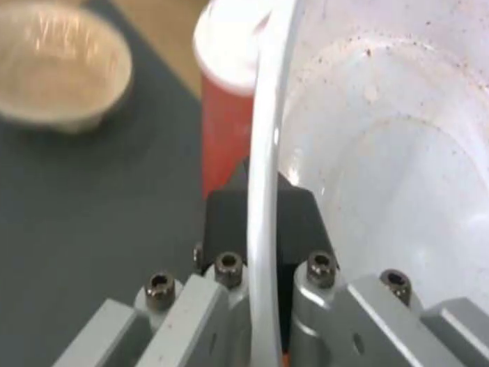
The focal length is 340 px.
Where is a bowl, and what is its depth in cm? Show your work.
Location: (44, 64)
Edges: (29, 126), (53, 3)
Apparent size = sqrt((53 - 29)^2 + (126 - 3)^2) = 125 px
True size: about 15.2 cm
Distance from the camera = focal length * true size / apparent size = 340 * 15.2 / 125 = 41.3 cm
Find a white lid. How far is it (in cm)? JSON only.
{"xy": [228, 29], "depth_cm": 28.1}
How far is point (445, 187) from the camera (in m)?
0.173
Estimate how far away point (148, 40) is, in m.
0.553
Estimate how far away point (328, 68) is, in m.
0.172
